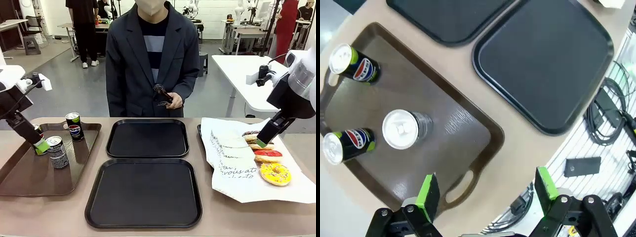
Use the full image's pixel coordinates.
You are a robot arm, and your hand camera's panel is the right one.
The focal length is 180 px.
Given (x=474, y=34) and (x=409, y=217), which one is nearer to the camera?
(x=409, y=217)

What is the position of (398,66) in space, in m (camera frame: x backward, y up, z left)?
(-0.334, 0.112, 0.164)

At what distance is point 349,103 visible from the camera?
0.330 m

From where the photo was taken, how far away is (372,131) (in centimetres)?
33.7

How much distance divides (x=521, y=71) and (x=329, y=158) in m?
0.396

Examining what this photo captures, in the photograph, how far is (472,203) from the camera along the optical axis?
35.7 centimetres

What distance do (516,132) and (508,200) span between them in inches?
6.00

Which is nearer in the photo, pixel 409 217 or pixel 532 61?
pixel 409 217

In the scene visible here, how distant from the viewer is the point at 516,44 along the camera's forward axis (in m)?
0.347

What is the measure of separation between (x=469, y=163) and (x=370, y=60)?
0.920 ft

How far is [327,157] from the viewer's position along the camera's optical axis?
0.219m

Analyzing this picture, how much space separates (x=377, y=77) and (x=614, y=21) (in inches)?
26.01

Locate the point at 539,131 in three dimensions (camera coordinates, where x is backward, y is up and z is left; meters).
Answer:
(-0.353, -0.021, -0.126)

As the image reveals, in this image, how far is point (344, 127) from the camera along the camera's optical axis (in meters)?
0.332

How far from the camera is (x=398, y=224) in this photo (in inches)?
3.39

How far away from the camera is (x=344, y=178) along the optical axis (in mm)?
339

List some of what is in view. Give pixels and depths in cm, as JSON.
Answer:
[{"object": "brown tray", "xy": [462, 123], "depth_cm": 34.7}]
